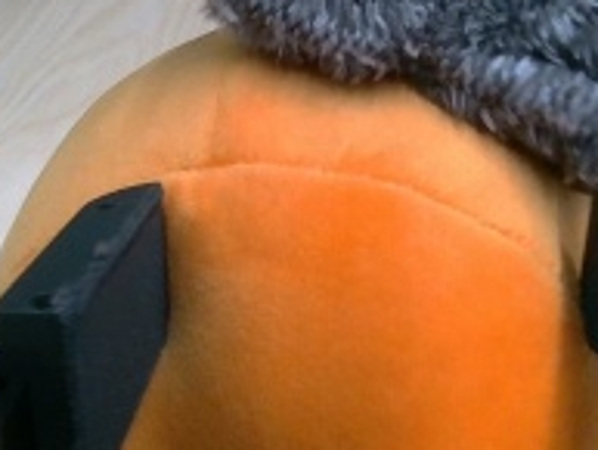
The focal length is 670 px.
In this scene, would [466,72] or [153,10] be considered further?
[153,10]

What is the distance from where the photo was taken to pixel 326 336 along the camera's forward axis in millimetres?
86

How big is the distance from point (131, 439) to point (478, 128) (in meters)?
0.070

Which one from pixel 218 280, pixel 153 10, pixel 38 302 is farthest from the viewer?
pixel 153 10

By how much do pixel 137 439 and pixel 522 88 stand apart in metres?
0.075

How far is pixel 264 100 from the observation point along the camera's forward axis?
0.093m

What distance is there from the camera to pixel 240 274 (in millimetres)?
89

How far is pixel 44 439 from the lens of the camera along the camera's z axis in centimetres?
6.8

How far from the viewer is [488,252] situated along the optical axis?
0.087 metres

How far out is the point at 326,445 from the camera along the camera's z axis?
0.086 m

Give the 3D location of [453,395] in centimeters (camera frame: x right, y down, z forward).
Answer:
(2.0, 2.1, 8.5)

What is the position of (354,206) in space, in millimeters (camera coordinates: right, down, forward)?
(7, -2, 86)

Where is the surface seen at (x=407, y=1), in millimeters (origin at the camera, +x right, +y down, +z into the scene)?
(17, -35, 103)

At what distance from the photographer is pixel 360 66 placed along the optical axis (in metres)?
0.104

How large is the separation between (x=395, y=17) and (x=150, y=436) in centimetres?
7.0

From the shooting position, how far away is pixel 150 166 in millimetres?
95

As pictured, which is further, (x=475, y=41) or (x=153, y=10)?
(x=153, y=10)

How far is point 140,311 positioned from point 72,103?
0.646ft

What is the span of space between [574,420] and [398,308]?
0.097 feet

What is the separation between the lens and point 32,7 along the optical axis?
0.960 feet

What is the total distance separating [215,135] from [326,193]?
0.018m

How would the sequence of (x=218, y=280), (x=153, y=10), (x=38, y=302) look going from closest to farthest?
(x=38, y=302), (x=218, y=280), (x=153, y=10)

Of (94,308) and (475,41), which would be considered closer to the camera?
(94,308)
